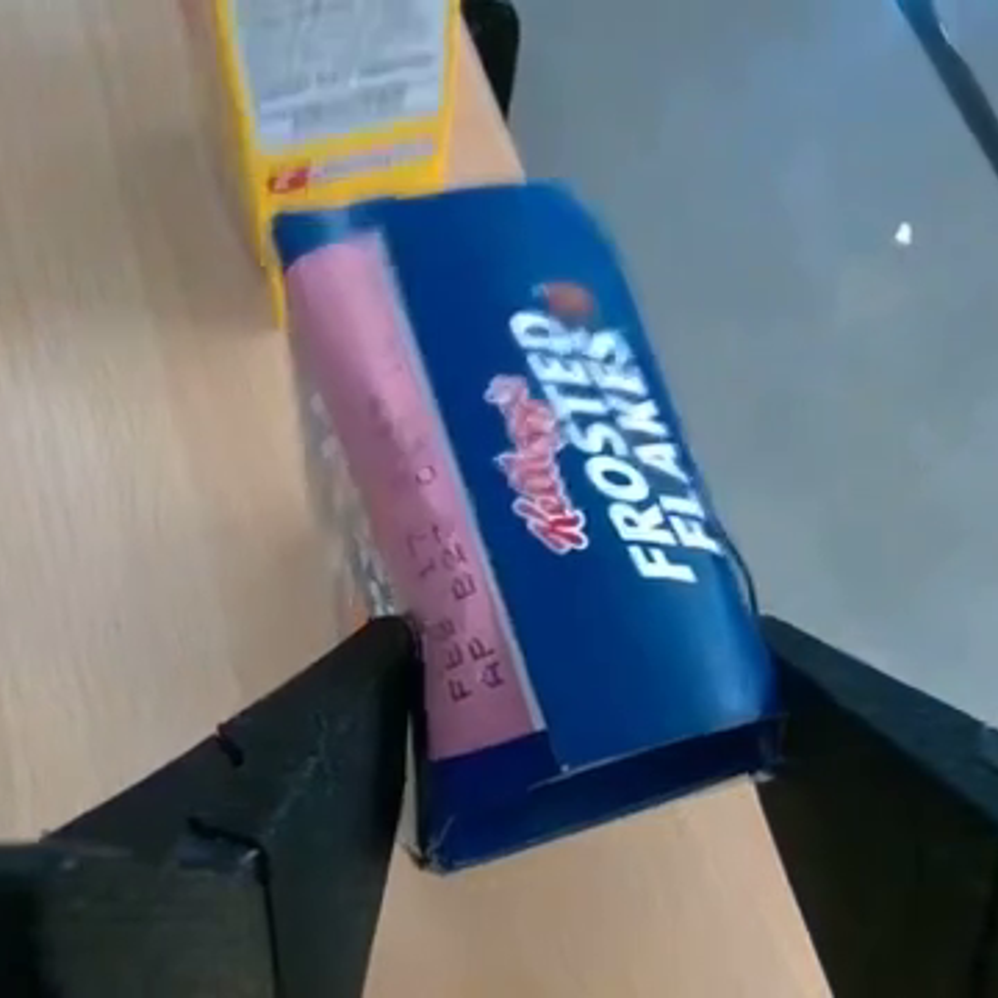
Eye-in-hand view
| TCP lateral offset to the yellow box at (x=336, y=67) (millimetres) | left 39 |
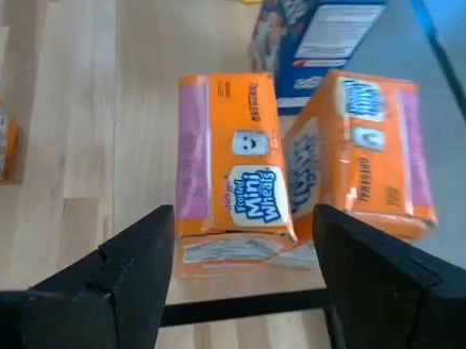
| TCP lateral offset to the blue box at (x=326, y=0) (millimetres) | right 47 |
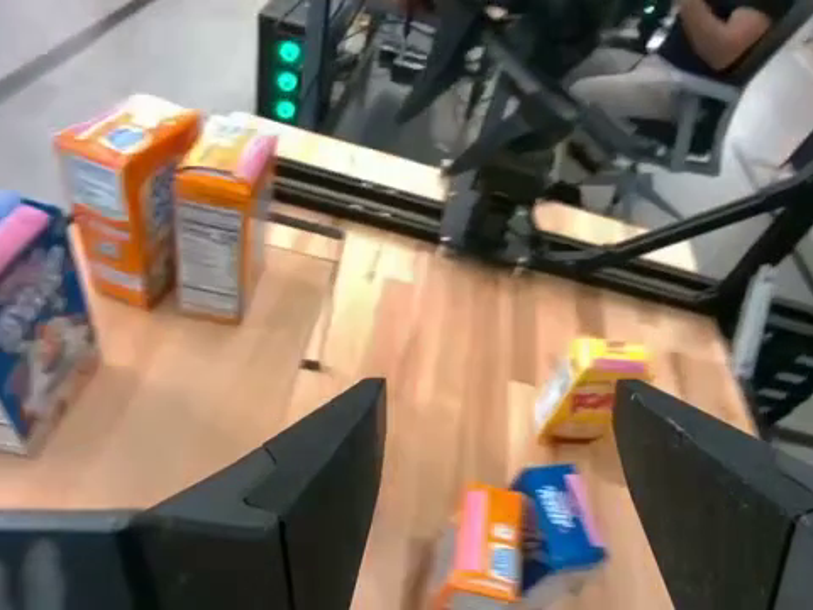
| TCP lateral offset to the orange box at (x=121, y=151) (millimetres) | left 194 |
